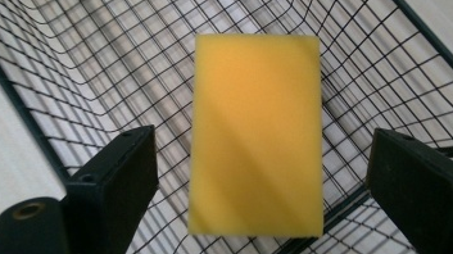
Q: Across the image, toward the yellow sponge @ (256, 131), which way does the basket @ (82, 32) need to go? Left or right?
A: right
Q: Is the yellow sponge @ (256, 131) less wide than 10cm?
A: yes
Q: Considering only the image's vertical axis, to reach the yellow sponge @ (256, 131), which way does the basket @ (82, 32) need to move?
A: down
